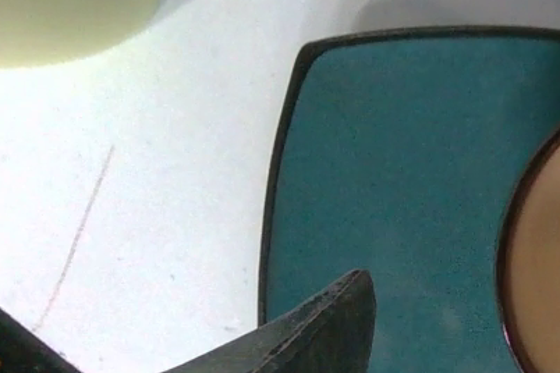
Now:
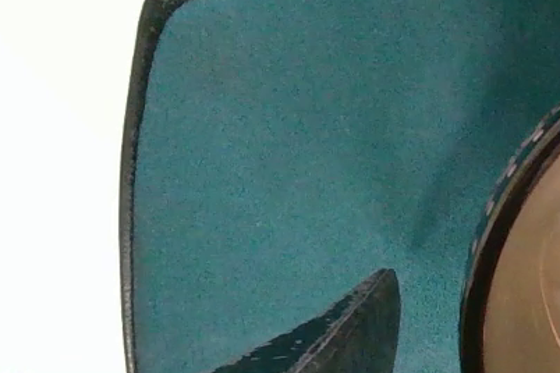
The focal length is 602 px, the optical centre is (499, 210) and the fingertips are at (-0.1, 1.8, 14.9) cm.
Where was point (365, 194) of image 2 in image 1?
[432, 189]
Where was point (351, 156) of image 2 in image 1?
[424, 162]
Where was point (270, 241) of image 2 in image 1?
[364, 221]
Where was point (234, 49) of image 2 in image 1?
[353, 85]
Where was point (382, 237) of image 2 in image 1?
[441, 220]
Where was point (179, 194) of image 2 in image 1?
[306, 183]
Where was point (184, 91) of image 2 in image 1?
[317, 113]
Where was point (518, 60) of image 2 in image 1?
[547, 97]
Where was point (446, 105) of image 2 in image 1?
[495, 128]
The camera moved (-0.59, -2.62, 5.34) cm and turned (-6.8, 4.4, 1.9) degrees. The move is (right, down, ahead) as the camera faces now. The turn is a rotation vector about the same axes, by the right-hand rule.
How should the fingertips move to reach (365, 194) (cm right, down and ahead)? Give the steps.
Match in image 1: (432, 189)
Lens distortion: small
With the camera's turn undone = (432, 189) rotated by (6.8, -4.4, -1.9) degrees = (382, 119)
Shift in y = 119 − 194 = -75 px
Pixels from centre = 119 − 210 = -91 px
Depth = (focal length × move down − pixels from centre × move ahead) ÷ shift = (602 × (-2.62) − (-91) × 5.34) ÷ (-75) = (-1577.24 − (-485.94)) ÷ (-75) = -1091.3 ÷ (-75) = 14.6 cm
Right of the camera = (x − centre x) × depth ÷ focal length = (365 − 499) × 14.6 ÷ 602 = -3.2 cm
Down from the camera = (y − centre y) × depth ÷ focal length = (194 − 210) × 14.6 ÷ 602 = -0.4 cm
From the fingertips = (right, down, depth) − fingertips = (-3.2, -0.4, 14.6) − (-0.1, 1.8, 14.9) = (-3.1, -2.2, -0.3) cm
Between the fingers? maybe
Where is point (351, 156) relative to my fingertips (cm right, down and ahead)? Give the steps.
Match in image 1: (424, 162)
Lens distortion: small
With the camera's turn undone = (424, 162) rotated by (6.8, -4.4, -1.9) degrees = (372, 91)
Shift in y = 91 − 156 = -65 px
Pixels from centre = 91 − 210 = -119 px
Depth = (focal length × move down − pixels from centre × move ahead) ÷ shift = (602 × (-2.62) − (-119) × 5.34) ÷ (-65) = (-1577.24 − (-635.46)) ÷ (-65) = -941.78 ÷ (-65) = 14.5 cm
Right of the camera = (x − centre x) × depth ÷ focal length = (351 − 499) × 14.5 ÷ 602 = -3.6 cm
Down from the camera = (y − centre y) × depth ÷ focal length = (156 − 210) × 14.5 ÷ 602 = -1.3 cm
From the fingertips = (right, down, depth) − fingertips = (-3.6, -1.3, 14.5) − (-0.1, 1.8, 14.9) = (-3.5, -3.1, -0.4) cm
Between the fingers? no
